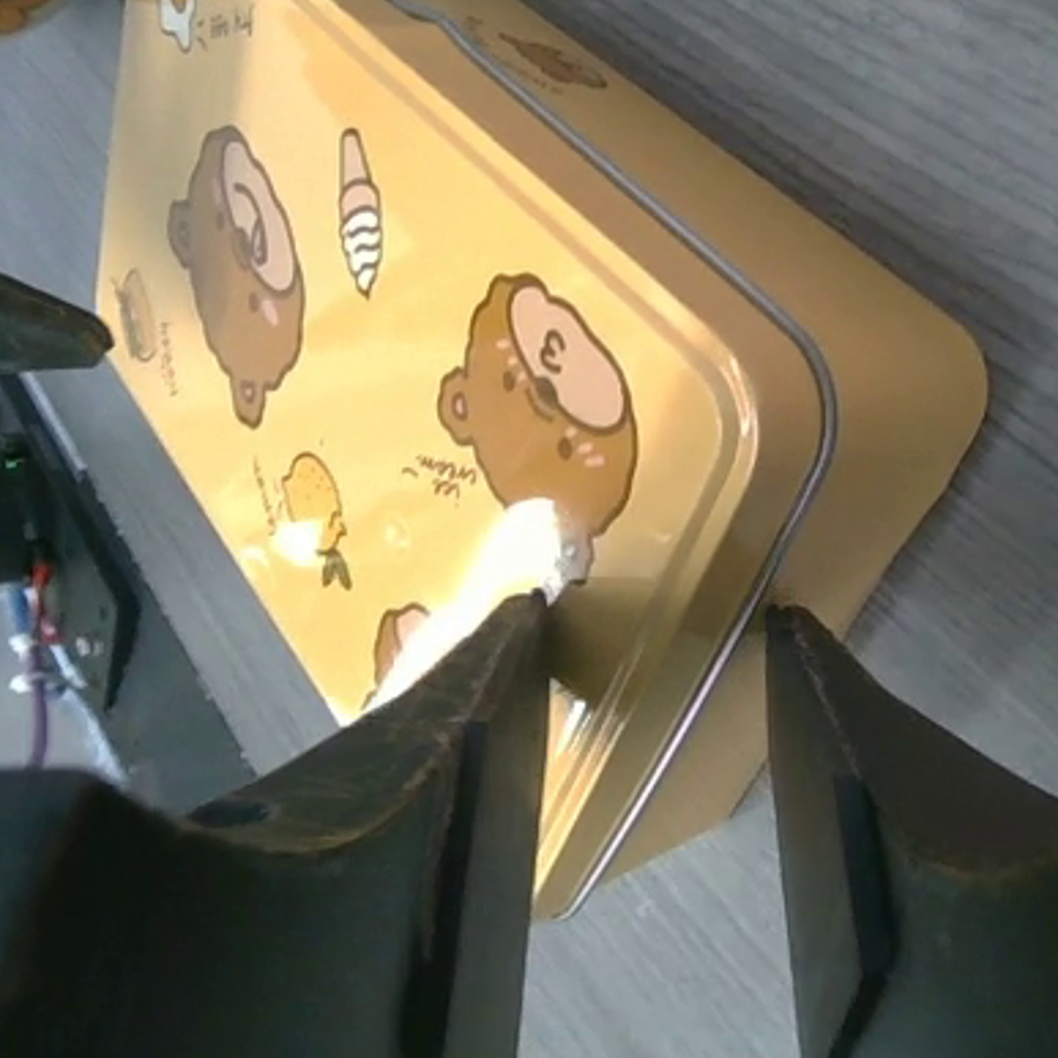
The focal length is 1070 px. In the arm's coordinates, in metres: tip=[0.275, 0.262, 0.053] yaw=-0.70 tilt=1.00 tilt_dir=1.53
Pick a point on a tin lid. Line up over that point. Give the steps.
Tin lid: at (444, 375)
Spot straight below the gripper: (661, 628)
Error right in the image: about -0.031 m
Error up in the image: about 0.035 m
Image right, in the arm's axes = (cos(yaw), sin(yaw)) = (cos(-0.70), sin(-0.70)) = (0.765, -0.644)
Image up, in the arm's axes = (-sin(yaw), cos(yaw)) = (0.644, 0.765)
Move = error right * image right + error up * image up = -0.031 * (0.765, -0.644) + 0.035 * (0.644, 0.765) = (-0.001, 0.047) m
Goal = tip + move = (0.275, 0.262) + (-0.001, 0.047) = (0.274, 0.309) m
Length of the move = sqrt((-0.001)^2 + 0.047^2) = 0.047 m
Lined up already (within 0.02 m)? 0.047 >= 0.02, so no
